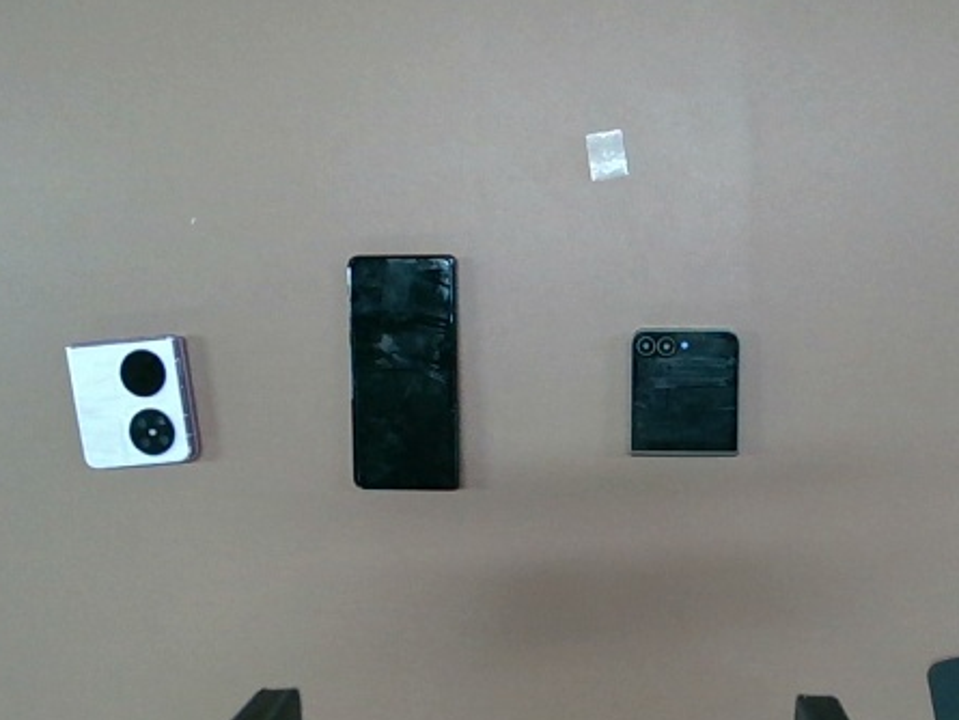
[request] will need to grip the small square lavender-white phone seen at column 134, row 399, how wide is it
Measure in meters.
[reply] 0.080m.
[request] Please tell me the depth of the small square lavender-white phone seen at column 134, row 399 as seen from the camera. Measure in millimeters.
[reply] 557mm.
